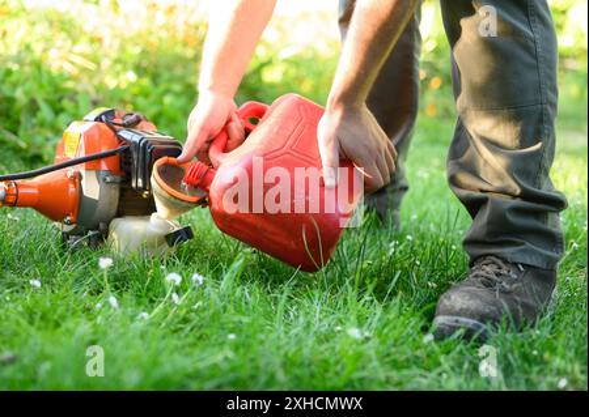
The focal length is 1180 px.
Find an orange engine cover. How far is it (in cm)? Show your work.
Position in the image: (89, 145)
Opposite edges: (63, 136), (119, 156)
Size in pixels = √((119 − 63)² + (156 − 136)²) = 59 px
Real size ≈ 12.8 cm
Depth = focal length × real size ÷ size in pixels = 1180 × 12.8 ÷ 59 = 256.0 cm
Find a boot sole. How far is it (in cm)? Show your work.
Position in the image: (457, 326)
Opposite edges: (433, 324), (486, 331)
Size in pixels = √((486 − 433)² + (331 − 324)²) = 53 px
Real size ≈ 9.6 cm
Depth = focal length × real size ÷ size in pixels = 1180 × 9.6 ÷ 53 = 213.7 cm
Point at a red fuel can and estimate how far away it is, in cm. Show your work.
Position in the image: (279, 184)
Opposite edges: (238, 111), (325, 263)
Size in pixels = √((325 − 238)² + (263 − 111)²) = 175 px
Real size ≈ 33.8 cm
Depth = focal length × real size ÷ size in pixels = 1180 × 33.8 ÷ 175 = 227.9 cm
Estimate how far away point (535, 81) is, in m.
2.23
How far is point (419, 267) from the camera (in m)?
2.48
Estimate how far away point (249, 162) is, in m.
2.23
